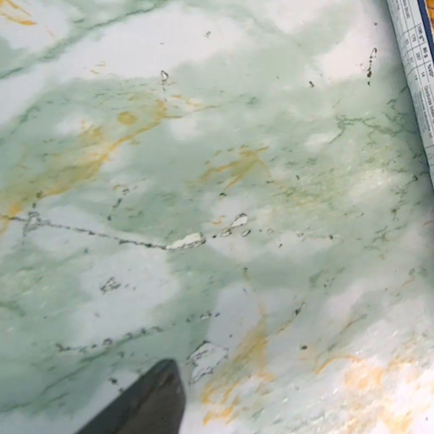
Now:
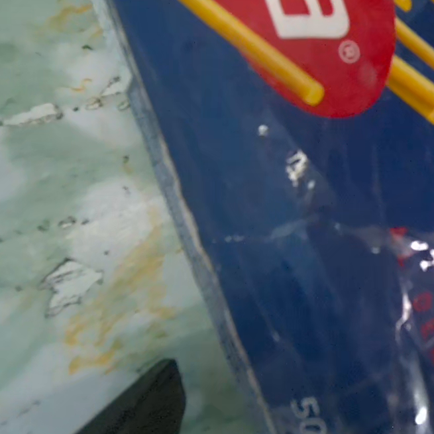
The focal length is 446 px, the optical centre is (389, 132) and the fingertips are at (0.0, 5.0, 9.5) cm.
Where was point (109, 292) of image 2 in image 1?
[231, 363]
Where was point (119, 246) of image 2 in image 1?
[239, 330]
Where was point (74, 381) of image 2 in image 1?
[206, 431]
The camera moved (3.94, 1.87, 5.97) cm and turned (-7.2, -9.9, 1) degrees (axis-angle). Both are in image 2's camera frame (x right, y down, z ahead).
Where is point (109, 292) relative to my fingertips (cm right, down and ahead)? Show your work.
In image 1: (231, 363)
Lens distortion: small
With the camera's turn undone = (231, 363) rotated by (7.2, 9.9, -1) degrees = (323, 290)
Disparity in x = 323 - 109 = 214 px
Pixels from centre = 323 - 389 = -66 px
Depth = (focal length · move right - pixels from centre · move ahead) / disparity = (446 · 3.94 - (-66) · 5.97) / 214 = (1757.24 - (-394.02)) / 214 = 2151.26 / 214 = 10.1 cm
Right of the camera ≈ -6.4 cm
Down from the camera ≈ 3.4 cm
From the fingertips = (right, down, depth) - fingertips = (-6.4, 3.4, 10.1) - (0.0, 5.0, 9.5) = (-6.4, -1.6, 0.6) cm
Between the fingers? no
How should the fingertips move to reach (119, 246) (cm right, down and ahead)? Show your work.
In image 1: (239, 330)
Lens distortion: small
With the camera's turn undone = (239, 330) rotated by (7.2, 9.9, -1) degrees = (328, 261)
Disparity in x = 328 - 119 = 209 px
Pixels from centre = 328 - 389 = -61 px
Depth = (focal length · move right - pixels from centre · move ahead) / disparity = (446 · 3.94 - (-61) · 5.97) / 209 = (1757.24 - (-364.17)) / 209 = 2121.41 / 209 = 10.2 cm
Right of the camera ≈ -6.2 cm
Down from the camera ≈ 2.4 cm
From the fingertips = (right, down, depth) - fingertips = (-6.2, 2.4, 10.2) - (0.0, 5.0, 9.5) = (-6.2, -2.6, 0.7) cm
Between the fingers? no
